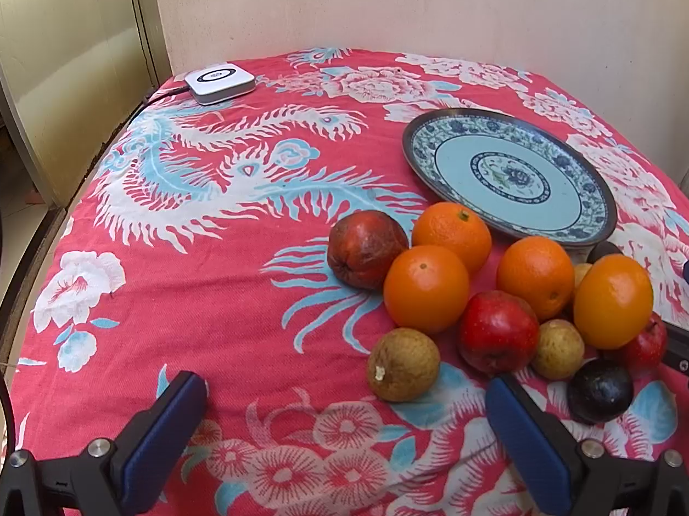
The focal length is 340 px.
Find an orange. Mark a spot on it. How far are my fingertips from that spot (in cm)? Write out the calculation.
Where the fingertips would meet: at (343, 368), depth ≈ 13.1 cm
Orange: at (427, 279), depth ≈ 10.6 cm
Forward = object depth - fingertip depth = 10.6 - 13.1 = -2.5 cm
Right of the fingertips ≈ 2.7 cm
Down from the fingertips ≈ -3.5 cm
Total distance = sqrt(forward^2 + right^2 + down^2) = sqrt((-2.5)^2 + 2.7^2 + (-3.5)^2) = 5.1 cm
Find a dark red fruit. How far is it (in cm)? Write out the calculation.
Pixel: (366, 240)
Edge pixels: (341, 280), (385, 214)
Span in the image = sqrt((385 - 341)^2 + (280 - 214)^2) = 79 px
Real span ≈ 3.1 cm
Depth = focal length * real span / span in the image = 340 * 3.1 / 79 = 13.3 cm
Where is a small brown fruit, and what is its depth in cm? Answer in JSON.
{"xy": [406, 359], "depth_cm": 10.0}
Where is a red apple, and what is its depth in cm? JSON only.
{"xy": [497, 336], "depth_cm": 9.9}
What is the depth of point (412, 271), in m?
0.11
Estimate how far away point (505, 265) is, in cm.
11.8
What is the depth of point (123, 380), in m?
0.11
